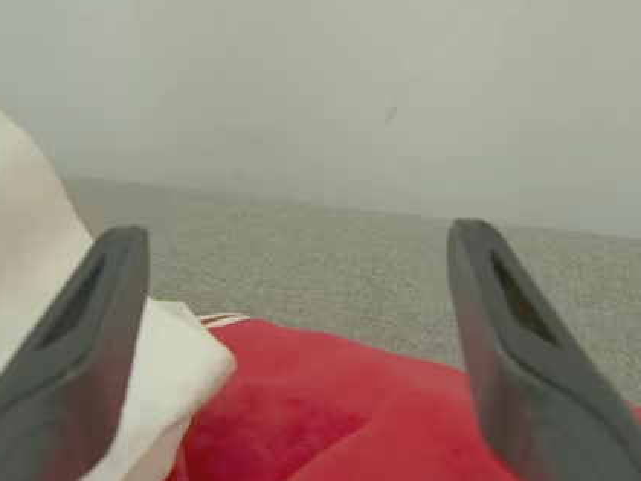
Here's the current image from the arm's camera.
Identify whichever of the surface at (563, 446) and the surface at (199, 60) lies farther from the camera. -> It's the surface at (199, 60).
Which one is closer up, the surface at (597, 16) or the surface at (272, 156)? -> That's the surface at (597, 16).
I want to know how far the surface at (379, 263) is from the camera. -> 33.6 cm, roughly.
